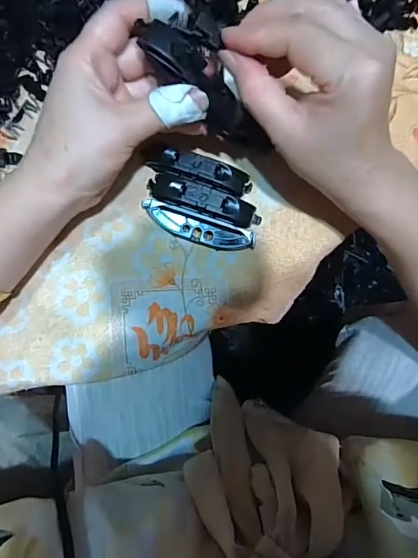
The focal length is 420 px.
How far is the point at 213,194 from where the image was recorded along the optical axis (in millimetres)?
290

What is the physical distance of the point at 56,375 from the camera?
29.5 cm

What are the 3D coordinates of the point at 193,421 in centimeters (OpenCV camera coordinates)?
(-1.4, 13.6, 40.1)

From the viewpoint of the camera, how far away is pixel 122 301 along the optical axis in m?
0.297

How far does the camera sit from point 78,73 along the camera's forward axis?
0.222 meters

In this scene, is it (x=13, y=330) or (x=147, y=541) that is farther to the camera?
(x=13, y=330)

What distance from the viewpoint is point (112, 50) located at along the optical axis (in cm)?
23.1

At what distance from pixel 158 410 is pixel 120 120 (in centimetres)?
24.6

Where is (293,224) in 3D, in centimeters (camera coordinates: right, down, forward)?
(6.1, -4.0, 30.6)

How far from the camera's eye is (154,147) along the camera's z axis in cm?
30.1

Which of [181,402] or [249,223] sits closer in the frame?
[249,223]

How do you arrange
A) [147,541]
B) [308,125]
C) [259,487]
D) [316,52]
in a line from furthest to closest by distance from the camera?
[259,487] → [147,541] → [308,125] → [316,52]

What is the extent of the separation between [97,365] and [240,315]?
10.8 cm

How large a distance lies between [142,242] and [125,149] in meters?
0.079

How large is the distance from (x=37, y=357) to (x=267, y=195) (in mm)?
201

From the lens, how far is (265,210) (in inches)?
12.05

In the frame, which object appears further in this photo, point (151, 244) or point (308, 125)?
point (151, 244)

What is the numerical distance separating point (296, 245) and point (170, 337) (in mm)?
112

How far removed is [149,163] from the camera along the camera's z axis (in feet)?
1.001

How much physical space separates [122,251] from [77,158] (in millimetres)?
86

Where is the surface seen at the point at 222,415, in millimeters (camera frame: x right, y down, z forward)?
(12, 124, 381)

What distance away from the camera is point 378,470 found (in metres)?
0.286

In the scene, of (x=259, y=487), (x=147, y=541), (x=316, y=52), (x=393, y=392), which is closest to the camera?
(x=316, y=52)
